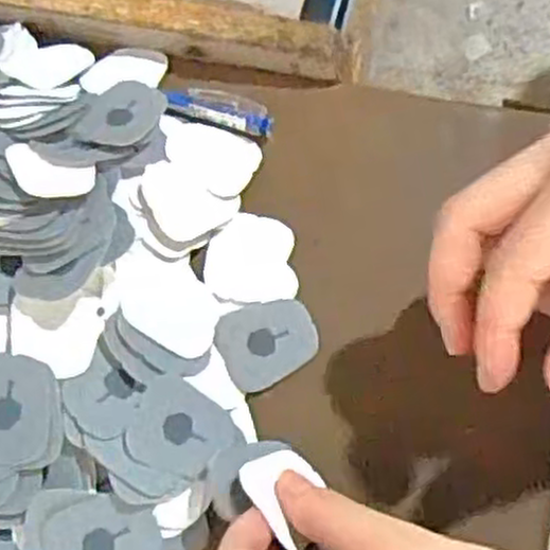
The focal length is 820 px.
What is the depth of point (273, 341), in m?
0.33
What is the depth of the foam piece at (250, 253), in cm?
34.0
